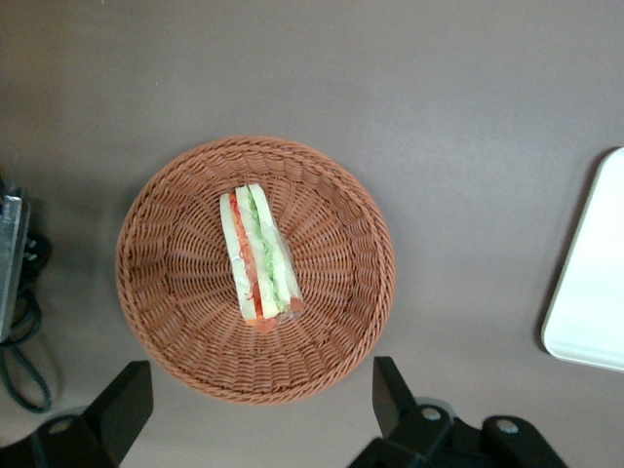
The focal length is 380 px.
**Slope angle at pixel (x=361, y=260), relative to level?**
About 63 degrees

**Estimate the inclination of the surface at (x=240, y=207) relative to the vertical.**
About 54 degrees

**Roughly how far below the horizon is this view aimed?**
About 80 degrees

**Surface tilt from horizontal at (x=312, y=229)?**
About 3 degrees

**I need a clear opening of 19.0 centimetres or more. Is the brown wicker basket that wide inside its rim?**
Yes

